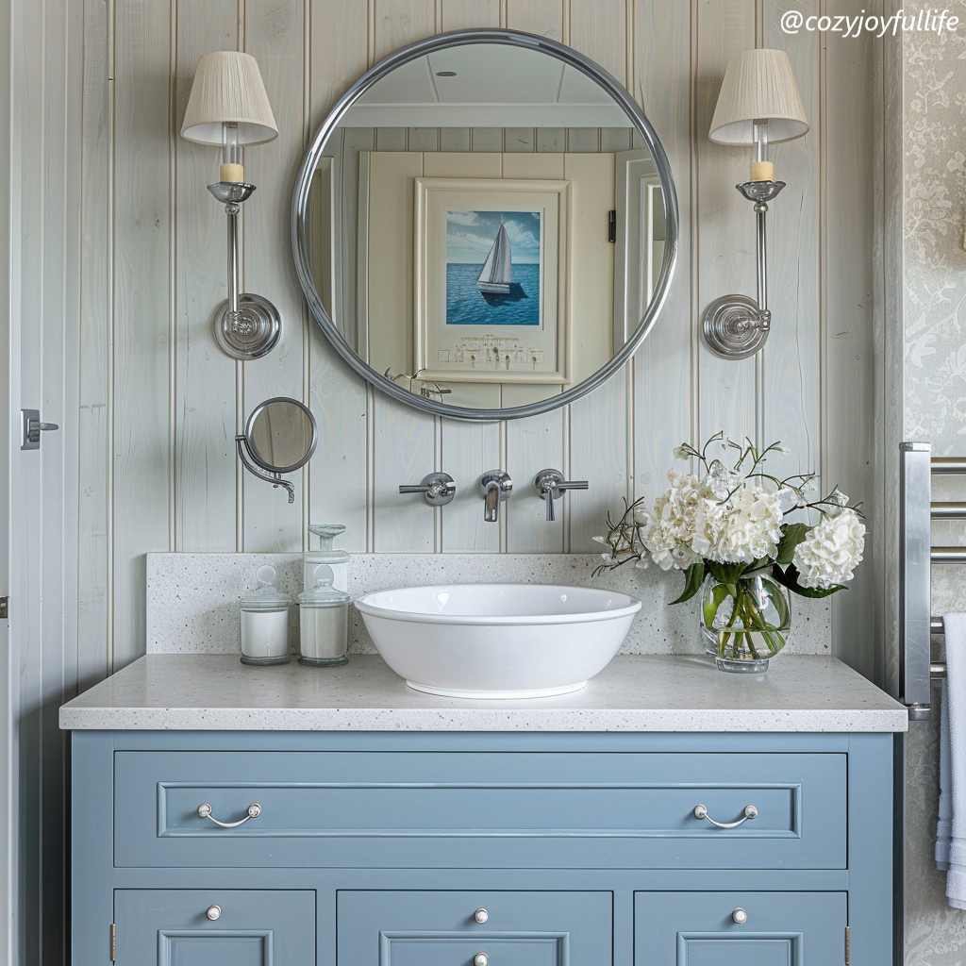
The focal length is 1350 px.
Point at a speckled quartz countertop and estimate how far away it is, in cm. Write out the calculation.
Location: (419, 712)
Endpoints: (72, 700), (900, 707)
Size in pixels = sqrt((900 - 72)^2 + (707 - 700)^2) = 828 px
Physical size: about 116.3 cm
Depth = focal length * physical size / size in pixels = 1350 * 116.3 / 828 = 189.6 cm
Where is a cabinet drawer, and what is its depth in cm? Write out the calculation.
Location: (479, 809)
Endpoints: (114, 798), (844, 815)
Size in pixels = sqrt((844 - 114)^2 + (815 - 798)^2) = 730 px
Physical size: about 100.0 cm
Depth = focal length * physical size / size in pixels = 1350 * 100.0 / 730 = 184.9 cm
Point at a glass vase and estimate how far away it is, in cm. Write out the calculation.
Location: (745, 622)
Endpoints: (734, 672), (755, 575)
Size in pixels = sqrt((755 - 734)^2 + (672 - 575)^2) = 99 px
Physical size: about 15.0 cm
Depth = focal length * physical size / size in pixels = 1350 * 15.0 / 99 = 204.5 cm
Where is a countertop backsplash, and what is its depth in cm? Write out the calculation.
Location: (224, 577)
Endpoints: (147, 588), (828, 602)
Size in pixels = sqrt((828 - 147)^2 + (602 - 588)^2) = 681 px
Physical size: about 111.1 cm
Depth = focal length * physical size / size in pixels = 1350 * 111.1 / 681 = 220.2 cm
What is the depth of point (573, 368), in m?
2.21
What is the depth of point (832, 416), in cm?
222.1
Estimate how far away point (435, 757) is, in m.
1.86
